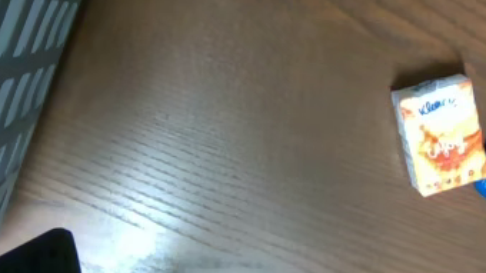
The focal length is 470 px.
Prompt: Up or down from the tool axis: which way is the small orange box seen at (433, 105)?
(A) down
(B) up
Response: A

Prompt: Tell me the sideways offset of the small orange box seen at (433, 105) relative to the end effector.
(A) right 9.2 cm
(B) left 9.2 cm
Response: A

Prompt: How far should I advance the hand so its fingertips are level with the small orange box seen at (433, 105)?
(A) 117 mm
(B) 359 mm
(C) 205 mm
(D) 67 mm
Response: C

